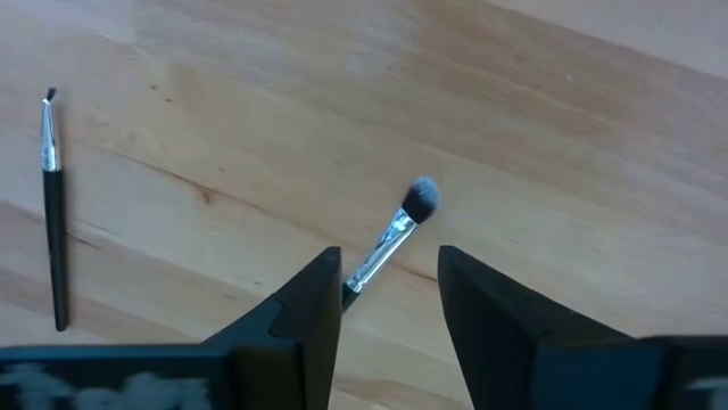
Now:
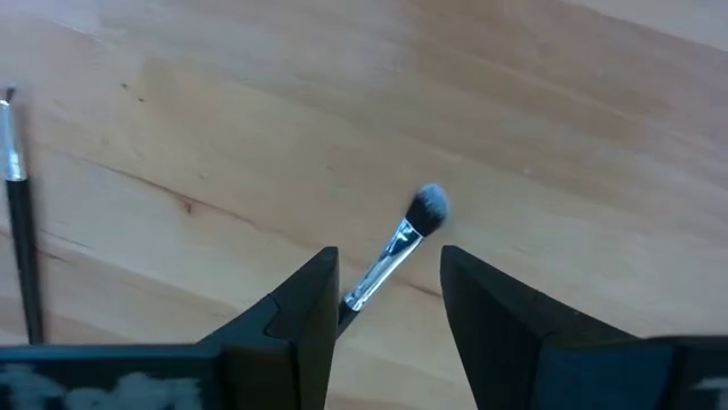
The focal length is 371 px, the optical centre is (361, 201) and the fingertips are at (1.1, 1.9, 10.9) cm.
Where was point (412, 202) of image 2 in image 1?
[407, 193]
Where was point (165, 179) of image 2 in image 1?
[186, 171]
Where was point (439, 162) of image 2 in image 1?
[431, 158]
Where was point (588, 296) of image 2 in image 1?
[570, 282]
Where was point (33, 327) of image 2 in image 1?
[59, 308]
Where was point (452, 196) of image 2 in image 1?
[443, 188]
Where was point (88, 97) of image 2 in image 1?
[120, 97]
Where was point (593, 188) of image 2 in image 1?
[572, 183]
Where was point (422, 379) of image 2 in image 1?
[419, 359]
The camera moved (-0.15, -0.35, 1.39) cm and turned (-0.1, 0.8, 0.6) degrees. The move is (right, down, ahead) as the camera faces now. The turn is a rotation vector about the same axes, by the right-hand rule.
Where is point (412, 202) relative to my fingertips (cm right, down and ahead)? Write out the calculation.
In image 1: (407, 193)
Lens distortion: small
Without the rotation = (407, 193) rotated by (0.1, -0.8, -0.6) degrees = (402, 192)
Parallax in x = 402 − 412 = -10 px
Pixels from centre = 402 − 361 = 41 px
Depth = (focal length × move right − pixels from centre × move ahead) ÷ parallax = (371 × (-0.15) − 41 × 1.39) ÷ (-10) = (-55.65 − 56.99) ÷ (-10) = -112.64 ÷ (-10) = 11.3 cm
Right of the camera = (x − centre x) × depth ÷ focal length = (412 − 361) × 11.3 ÷ 371 = 1.6 cm
Down from the camera = (y − centre y) × depth ÷ focal length = (202 − 201) × 11.3 ÷ 371 = 0.0 cm
From the fingertips = (right, down, depth) − fingertips = (1.6, 0.0, 11.3) − (1.1, 1.9, 10.9) = (0.5, -1.9, 0.4) cm
Would the fingertips close on that exact spot? maybe
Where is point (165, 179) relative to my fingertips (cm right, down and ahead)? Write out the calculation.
In image 1: (186, 171)
Lens distortion: small
Without the rotation = (186, 171) rotated by (0.1, -0.8, -0.6) degrees = (179, 172)
Parallax in x = 179 − 165 = 14 px
Pixels from centre = 179 − 361 = -182 px
Depth = (focal length × move right − pixels from centre × move ahead) ÷ parallax = (371 × (-0.15) − (-182) × 1.39) ÷ 14 = (-55.65 − (-252.98)) ÷ 14 = 197.33 ÷ 14 = 14.1 cm
Right of the camera = (x − centre x) × depth ÷ focal length = (165 − 361) × 14.1 ÷ 371 = -7.4 cm
Down from the camera = (y − centre y) × depth ÷ focal length = (179 − 201) × 14.1 ÷ 371 = -0.8 cm
From the fingertips = (right, down, depth) − fingertips = (-7.4, -0.8, 14.1) − (1.1, 1.9, 10.9) = (-8.5, -2.7, 3.2) cm
Would the fingertips close on that exact spot? no
